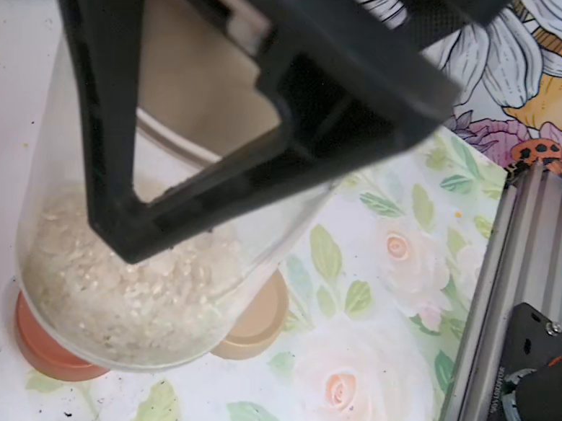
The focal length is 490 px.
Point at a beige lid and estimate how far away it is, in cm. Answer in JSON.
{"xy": [256, 329], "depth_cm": 35.9}
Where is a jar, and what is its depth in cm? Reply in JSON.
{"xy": [145, 315], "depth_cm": 16.4}
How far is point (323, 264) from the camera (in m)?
0.43
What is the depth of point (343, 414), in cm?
36.6
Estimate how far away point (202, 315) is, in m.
0.17
